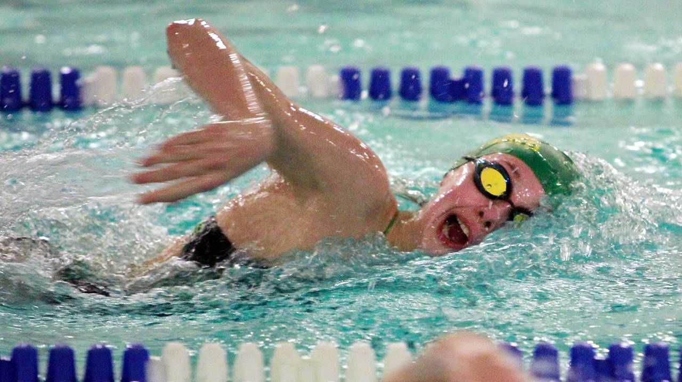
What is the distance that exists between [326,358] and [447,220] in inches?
41.0

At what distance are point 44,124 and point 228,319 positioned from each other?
4.64m

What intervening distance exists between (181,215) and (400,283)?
2.13 metres

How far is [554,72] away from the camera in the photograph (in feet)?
32.9

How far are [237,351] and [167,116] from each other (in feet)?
3.56

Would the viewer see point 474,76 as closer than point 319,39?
Yes

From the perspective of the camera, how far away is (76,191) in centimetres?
498

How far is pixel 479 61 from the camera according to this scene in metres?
11.8

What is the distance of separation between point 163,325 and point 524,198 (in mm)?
1085

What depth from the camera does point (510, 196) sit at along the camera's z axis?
16.9 ft

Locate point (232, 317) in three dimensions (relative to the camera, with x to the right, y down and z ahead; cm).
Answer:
(-27, 32, 478)

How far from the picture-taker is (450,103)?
33.2 feet

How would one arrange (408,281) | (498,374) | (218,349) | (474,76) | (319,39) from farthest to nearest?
(319,39), (474,76), (408,281), (218,349), (498,374)

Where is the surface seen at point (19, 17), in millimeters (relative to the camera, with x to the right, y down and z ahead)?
(-2274, -1227, 13523)

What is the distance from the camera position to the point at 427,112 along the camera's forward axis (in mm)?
9875

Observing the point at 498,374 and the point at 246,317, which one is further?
the point at 246,317

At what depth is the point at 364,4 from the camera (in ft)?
48.1

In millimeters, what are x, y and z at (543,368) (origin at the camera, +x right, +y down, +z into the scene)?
(446, 391, 4219)

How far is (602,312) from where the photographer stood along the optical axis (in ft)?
16.0

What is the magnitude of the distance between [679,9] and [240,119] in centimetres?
1081

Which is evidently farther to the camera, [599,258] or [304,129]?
[599,258]

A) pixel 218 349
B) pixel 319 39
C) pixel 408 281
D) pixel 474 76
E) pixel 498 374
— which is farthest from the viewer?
pixel 319 39

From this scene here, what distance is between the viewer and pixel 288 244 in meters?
4.96
